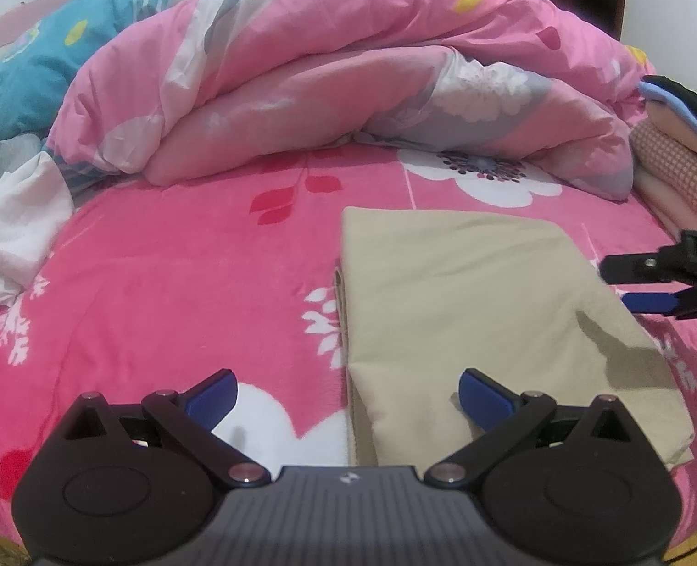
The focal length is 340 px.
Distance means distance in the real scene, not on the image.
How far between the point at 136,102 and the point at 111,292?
245 millimetres

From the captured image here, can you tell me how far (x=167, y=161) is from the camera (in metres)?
0.380

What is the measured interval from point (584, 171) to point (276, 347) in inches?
18.95

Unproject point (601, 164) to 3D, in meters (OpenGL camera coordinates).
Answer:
(0.370, 0.176, -0.379)

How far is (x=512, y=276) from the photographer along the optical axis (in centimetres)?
21.5

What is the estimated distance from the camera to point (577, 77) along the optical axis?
36.6 cm

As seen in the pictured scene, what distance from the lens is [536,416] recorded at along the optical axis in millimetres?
75

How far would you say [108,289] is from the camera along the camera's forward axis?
249 millimetres

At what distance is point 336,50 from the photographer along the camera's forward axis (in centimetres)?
34.5

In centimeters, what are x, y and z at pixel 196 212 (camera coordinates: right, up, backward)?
(-16.7, 7.8, -34.4)

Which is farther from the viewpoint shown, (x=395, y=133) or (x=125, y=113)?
(x=395, y=133)

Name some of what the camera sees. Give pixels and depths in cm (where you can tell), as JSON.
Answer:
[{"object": "pink flowered bedspread", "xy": [171, 291], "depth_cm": 25.1}, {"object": "crumpled white garment", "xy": [15, 236]}]

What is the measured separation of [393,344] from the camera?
174 mm

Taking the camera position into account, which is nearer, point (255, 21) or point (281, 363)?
point (281, 363)

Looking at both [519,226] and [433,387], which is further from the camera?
[519,226]

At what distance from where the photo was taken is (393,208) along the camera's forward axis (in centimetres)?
35.4

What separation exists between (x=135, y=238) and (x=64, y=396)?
0.619 feet

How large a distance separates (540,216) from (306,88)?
30.8 cm
